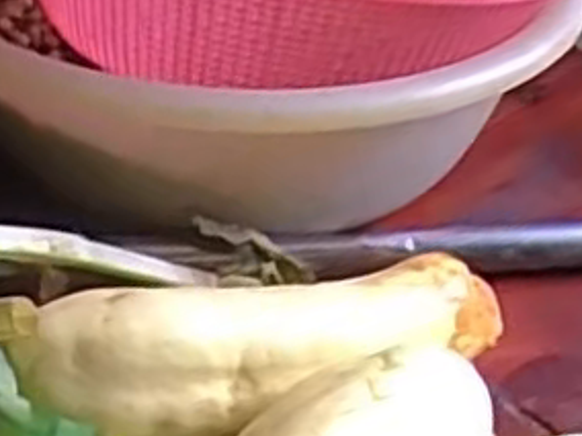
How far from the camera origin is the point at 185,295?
42.3cm

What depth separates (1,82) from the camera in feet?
1.563

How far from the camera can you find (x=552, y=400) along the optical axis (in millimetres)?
499

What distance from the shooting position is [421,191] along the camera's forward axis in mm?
581

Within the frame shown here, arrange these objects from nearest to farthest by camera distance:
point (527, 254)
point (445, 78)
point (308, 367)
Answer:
1. point (308, 367)
2. point (445, 78)
3. point (527, 254)

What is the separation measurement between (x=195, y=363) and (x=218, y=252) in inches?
4.09

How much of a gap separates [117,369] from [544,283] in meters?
0.228

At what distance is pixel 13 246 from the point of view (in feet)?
1.482

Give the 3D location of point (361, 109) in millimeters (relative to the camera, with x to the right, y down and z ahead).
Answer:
(26, -41, 466)

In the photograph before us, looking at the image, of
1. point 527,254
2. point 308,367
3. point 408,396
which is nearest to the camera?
point 408,396

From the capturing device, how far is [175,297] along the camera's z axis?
0.421 meters

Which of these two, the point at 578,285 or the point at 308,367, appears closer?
the point at 308,367

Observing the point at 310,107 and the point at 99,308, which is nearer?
the point at 99,308

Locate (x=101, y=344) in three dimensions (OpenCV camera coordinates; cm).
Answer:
(-6.3, 4.2, 40.1)

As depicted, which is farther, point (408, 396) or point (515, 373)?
point (515, 373)

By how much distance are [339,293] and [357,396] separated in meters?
0.086

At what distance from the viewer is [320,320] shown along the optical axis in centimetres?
44.1

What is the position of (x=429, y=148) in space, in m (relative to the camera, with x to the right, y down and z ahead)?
(0.061, -0.031, 0.555)

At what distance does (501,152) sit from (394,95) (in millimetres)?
188

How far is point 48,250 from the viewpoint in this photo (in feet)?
1.506

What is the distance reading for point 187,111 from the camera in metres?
0.459

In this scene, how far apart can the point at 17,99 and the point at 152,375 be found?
0.140 m

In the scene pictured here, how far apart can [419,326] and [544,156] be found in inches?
8.86
